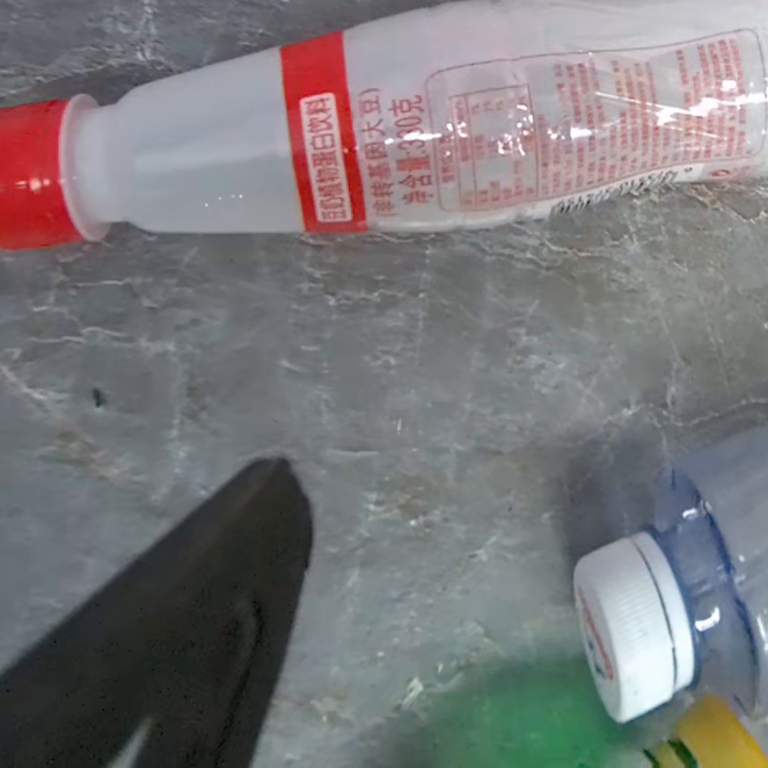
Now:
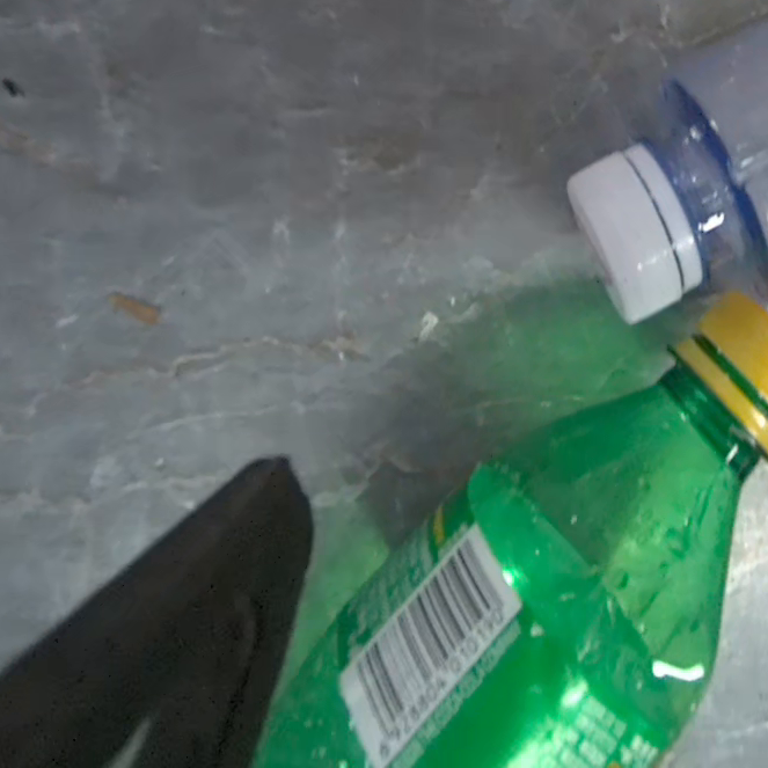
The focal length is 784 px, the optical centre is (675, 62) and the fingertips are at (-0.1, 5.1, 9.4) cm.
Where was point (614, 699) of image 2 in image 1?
out of view
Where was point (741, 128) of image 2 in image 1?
[743, 535]
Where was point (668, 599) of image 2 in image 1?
out of view
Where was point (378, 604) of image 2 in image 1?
out of view
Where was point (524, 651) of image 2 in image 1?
out of view
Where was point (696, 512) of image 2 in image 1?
out of view
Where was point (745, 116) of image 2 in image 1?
[747, 524]
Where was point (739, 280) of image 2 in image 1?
[721, 685]
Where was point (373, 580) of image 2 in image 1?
out of view
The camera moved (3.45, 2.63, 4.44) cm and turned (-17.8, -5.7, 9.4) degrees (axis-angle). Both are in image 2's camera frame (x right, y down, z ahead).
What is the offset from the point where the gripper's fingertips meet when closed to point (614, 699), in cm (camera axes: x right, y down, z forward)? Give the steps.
In image 1: out of view, so can't triangulate
Depth by eye ≈ 13.3 cm
Right of the camera ≈ -1.0 cm
Down from the camera ≈ 10.1 cm
From the fingertips = (right, down, depth) - fingertips = (-1.0, 10.1, 13.3) - (-0.1, 5.1, 9.4) = (-0.9, 5.0, 3.9) cm
Between the fingers? no
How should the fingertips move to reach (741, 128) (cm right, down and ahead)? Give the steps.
In image 1: (743, 535)
Lens distortion: small
Without the rotation = (743, 535) rotated by (17.8, 5.7, -9.4) degrees = (860, 232)
Shift in x = 860 - 741 = 119 px
Pixels from centre = 860 - 675 = 185 px
Depth = (focal length × move right - pixels from centre × move ahead) / shift = (784 × 3.45 - 185 × 4.44) / 119 = (2704.8 - 821.4) / 119 = 1883.4 / 119 = 15.8 cm
Right of the camera = (x - centre x) × depth / focal length = (741 - 675) × 15.8 / 784 = 1.3 cm
Down from the camera = (y - centre y) × depth / focal length = (128 - 62) × 15.8 / 784 = 1.3 cm
From the fingertips = (right, down, depth) - fingertips = (1.3, 1.3, 15.8) - (-0.1, 5.1, 9.4) = (1.4, -3.8, 6.4) cm
Between the fingers? no
